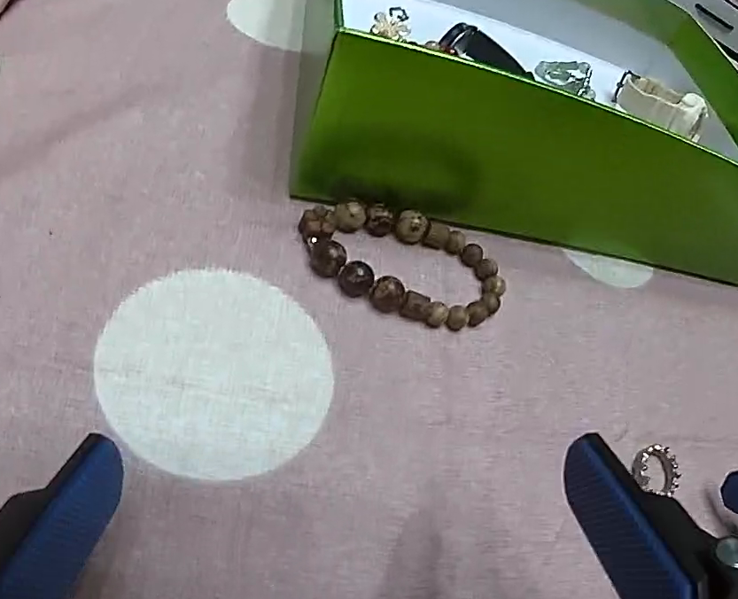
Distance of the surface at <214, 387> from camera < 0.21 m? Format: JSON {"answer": true}
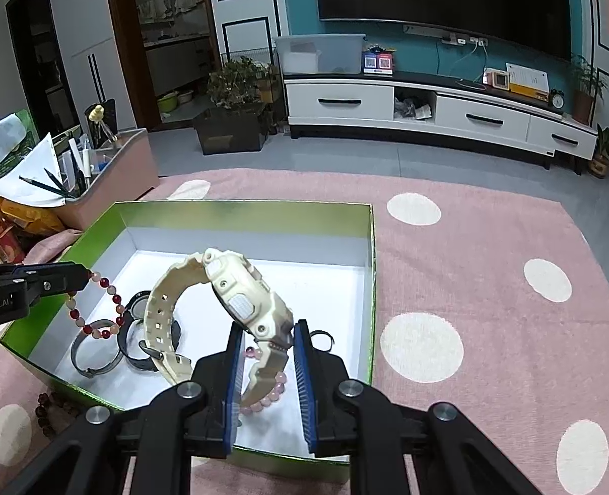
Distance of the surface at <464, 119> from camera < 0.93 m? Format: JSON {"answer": false}
